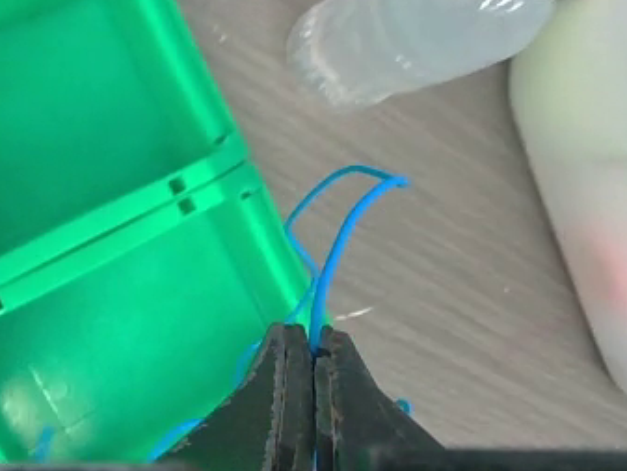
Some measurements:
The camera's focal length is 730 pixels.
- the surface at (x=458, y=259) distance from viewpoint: 467 mm
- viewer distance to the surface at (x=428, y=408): 457 mm
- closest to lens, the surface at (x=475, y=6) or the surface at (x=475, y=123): The surface at (x=475, y=6)
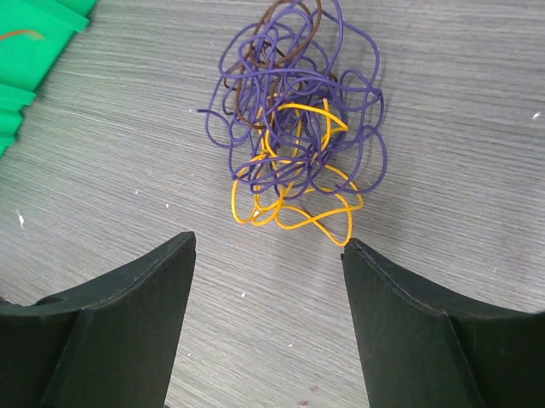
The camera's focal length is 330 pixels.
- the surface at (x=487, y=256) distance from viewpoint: 185 mm
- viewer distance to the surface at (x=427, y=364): 69 mm
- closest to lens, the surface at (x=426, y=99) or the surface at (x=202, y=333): The surface at (x=426, y=99)
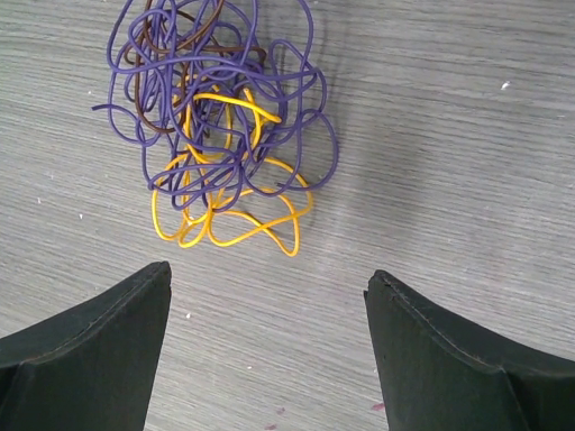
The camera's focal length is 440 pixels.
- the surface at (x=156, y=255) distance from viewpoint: 267 mm
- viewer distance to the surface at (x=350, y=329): 240 mm
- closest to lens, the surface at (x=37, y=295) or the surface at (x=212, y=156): The surface at (x=212, y=156)
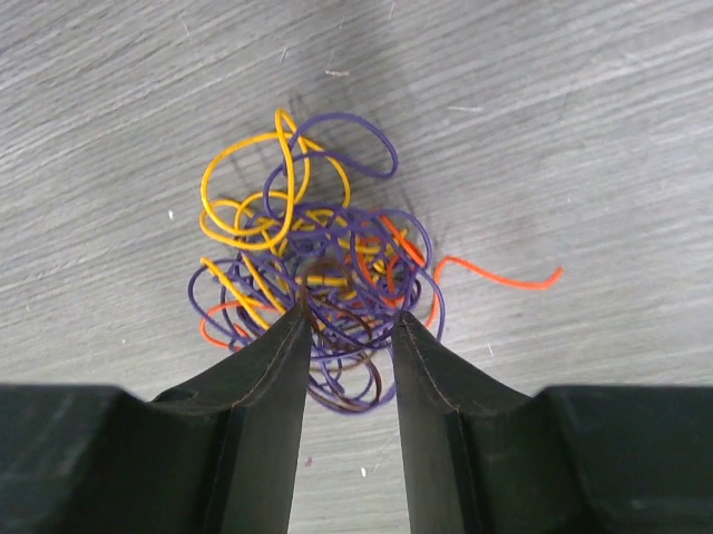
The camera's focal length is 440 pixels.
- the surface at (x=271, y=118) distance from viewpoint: 165 mm
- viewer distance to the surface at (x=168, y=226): 195 mm
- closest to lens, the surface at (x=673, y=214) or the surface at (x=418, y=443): The surface at (x=418, y=443)
